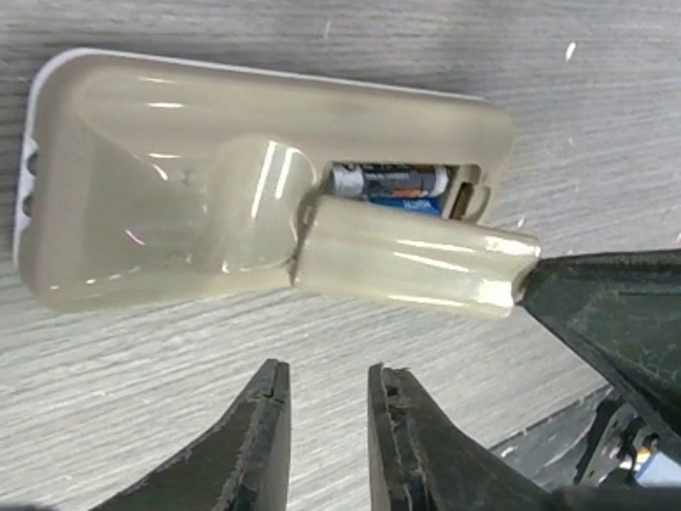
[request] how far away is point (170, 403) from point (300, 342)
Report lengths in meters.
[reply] 0.04 meters
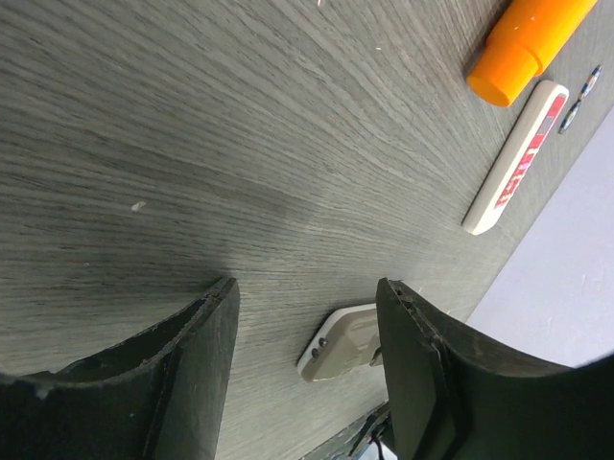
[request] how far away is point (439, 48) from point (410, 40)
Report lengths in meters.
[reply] 0.03 meters
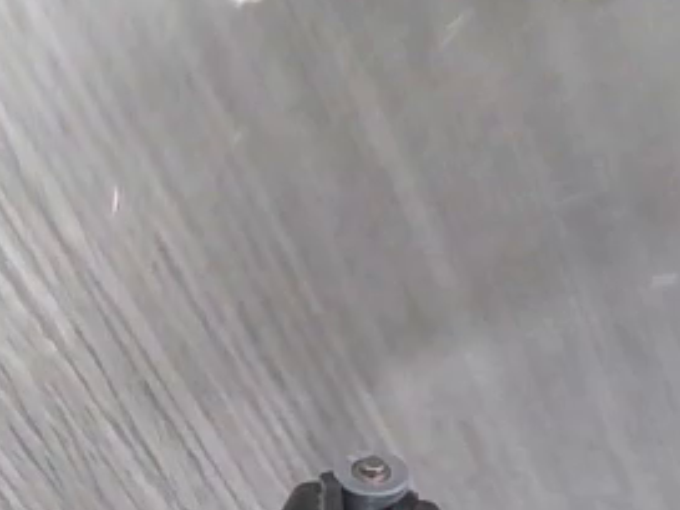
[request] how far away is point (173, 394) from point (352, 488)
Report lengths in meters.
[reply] 0.06 meters
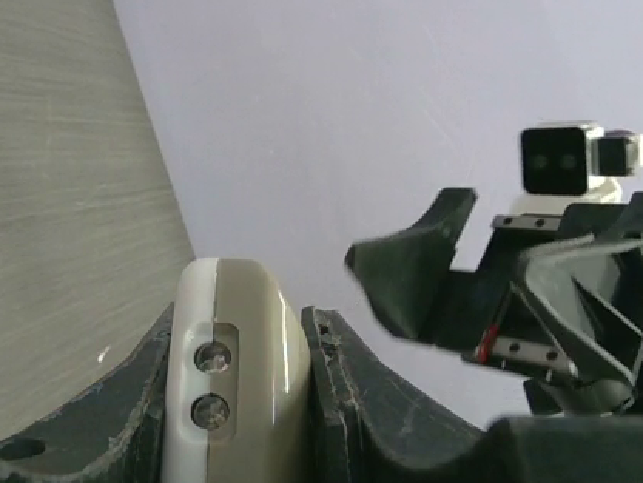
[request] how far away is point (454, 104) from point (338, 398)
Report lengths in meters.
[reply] 0.78 meters
